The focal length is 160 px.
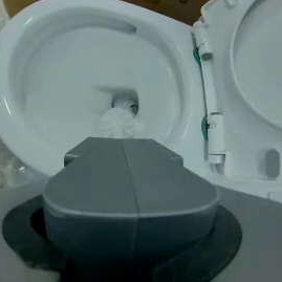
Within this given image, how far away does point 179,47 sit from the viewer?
31.4 centimetres

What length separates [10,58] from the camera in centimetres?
16.5

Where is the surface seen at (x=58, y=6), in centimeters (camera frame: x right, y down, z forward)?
(-14.9, -23.4, 19.2)

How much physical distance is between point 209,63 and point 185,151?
0.636 feet

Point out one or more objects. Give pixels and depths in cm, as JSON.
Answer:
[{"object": "bowl", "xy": [42, 63], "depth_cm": 25.4}]

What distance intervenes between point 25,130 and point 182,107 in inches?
11.73

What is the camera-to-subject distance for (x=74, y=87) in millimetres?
348

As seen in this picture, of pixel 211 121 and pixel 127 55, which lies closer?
pixel 211 121

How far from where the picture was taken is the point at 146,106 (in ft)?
1.45

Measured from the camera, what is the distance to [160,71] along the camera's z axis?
382 millimetres

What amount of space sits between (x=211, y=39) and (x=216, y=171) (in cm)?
27.0

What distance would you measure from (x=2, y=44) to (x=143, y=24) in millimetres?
284

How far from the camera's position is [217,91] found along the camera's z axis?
291mm

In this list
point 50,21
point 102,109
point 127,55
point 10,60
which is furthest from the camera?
point 102,109

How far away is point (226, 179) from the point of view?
0.27 meters

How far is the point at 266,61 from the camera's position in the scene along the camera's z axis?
202 mm

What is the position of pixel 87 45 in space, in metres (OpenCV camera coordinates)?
(-0.125, -0.220, 0.310)

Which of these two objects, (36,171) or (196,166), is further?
(196,166)
